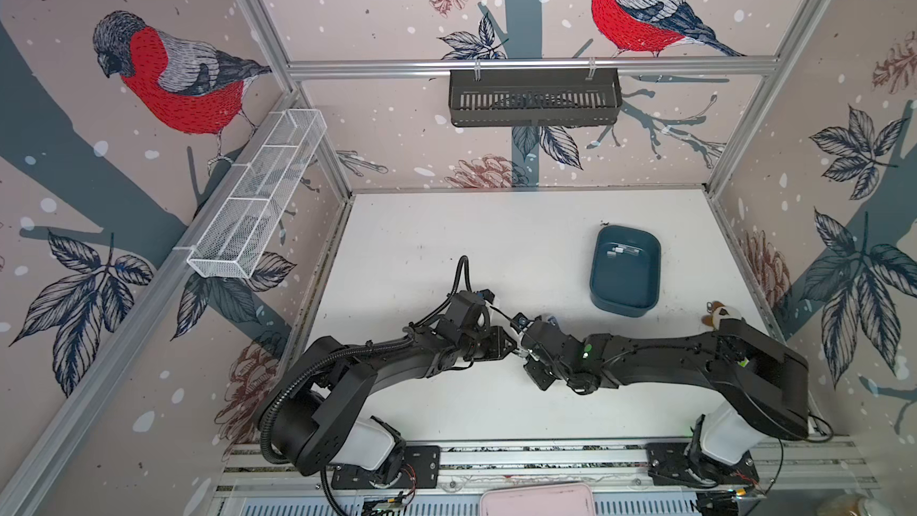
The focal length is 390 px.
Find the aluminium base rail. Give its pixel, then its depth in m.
(638, 481), 0.730 m
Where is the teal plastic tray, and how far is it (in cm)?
(625, 262), 106.0 cm
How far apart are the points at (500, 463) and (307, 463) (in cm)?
45.2
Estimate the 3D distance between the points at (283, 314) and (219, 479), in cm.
34.5
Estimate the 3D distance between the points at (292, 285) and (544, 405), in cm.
70.1
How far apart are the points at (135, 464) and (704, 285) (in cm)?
117.0
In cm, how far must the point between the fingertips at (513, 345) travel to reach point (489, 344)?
10.8
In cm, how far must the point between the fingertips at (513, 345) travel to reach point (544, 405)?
14.0
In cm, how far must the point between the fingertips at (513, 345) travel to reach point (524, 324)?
14.2
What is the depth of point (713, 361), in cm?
47.2
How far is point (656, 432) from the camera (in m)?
0.80
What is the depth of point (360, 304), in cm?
98.1
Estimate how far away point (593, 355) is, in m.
0.63
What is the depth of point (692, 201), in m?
1.21
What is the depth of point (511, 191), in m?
1.28
